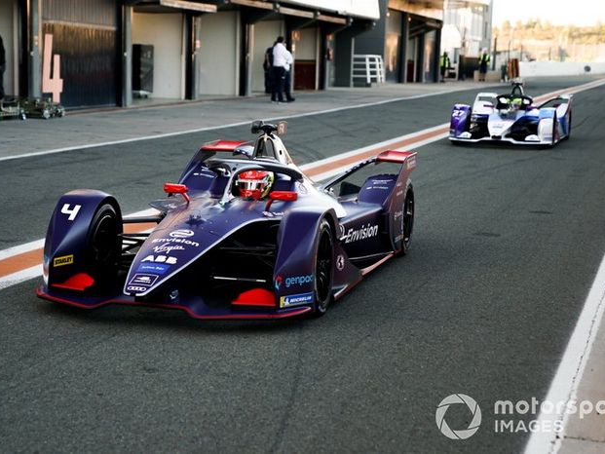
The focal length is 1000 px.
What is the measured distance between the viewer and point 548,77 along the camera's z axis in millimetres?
70150

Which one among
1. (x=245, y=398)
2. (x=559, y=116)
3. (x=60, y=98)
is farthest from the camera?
(x=60, y=98)

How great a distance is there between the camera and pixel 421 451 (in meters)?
4.22

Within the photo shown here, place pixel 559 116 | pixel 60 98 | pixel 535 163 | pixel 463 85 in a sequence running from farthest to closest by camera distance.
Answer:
1. pixel 463 85
2. pixel 60 98
3. pixel 559 116
4. pixel 535 163

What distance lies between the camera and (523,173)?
580 inches

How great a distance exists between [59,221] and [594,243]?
514 centimetres

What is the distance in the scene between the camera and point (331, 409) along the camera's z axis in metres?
4.66

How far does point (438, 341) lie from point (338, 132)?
15439 millimetres

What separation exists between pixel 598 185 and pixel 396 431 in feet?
32.7

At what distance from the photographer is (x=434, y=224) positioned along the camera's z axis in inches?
399

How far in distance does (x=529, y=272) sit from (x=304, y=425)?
397 centimetres

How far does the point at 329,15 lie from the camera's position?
40220 millimetres

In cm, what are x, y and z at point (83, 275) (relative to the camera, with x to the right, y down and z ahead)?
(-138, 30, 629)

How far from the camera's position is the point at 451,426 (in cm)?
451

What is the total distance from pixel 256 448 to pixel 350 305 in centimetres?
257

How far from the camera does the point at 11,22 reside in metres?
22.2

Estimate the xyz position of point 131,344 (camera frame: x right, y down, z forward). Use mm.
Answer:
(-959, 657, 5608)

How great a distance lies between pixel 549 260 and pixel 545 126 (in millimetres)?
10349

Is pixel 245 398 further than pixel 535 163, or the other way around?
pixel 535 163

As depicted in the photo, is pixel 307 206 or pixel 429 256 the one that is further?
pixel 429 256

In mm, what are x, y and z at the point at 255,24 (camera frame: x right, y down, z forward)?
(-1735, -7498, 37185)

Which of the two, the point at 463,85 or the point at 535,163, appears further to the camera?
the point at 463,85

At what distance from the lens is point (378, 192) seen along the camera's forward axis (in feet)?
27.4
